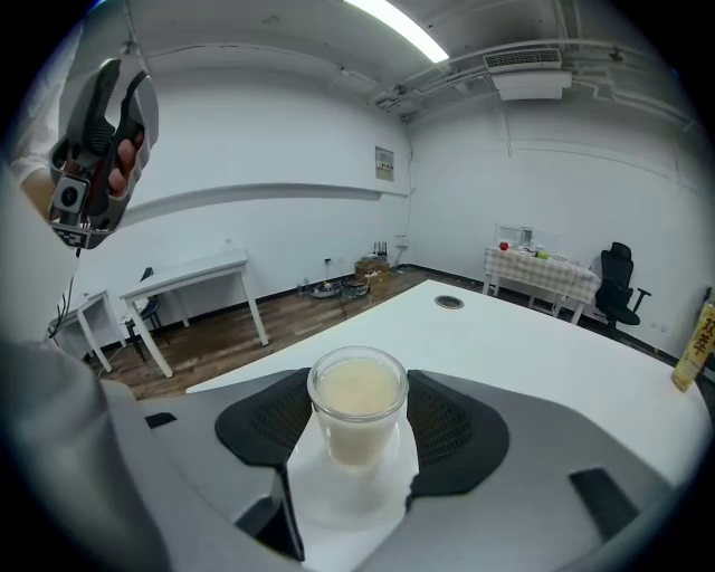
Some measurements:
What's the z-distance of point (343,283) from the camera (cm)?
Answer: approx. 256.8 cm
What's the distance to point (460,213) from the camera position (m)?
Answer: approx. 2.357 m
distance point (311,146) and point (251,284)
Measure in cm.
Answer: approx. 191.2 cm
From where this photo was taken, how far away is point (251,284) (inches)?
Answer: approx. 76.6 in
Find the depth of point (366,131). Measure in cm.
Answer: approx. 204.0 cm
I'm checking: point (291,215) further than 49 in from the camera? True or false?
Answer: true
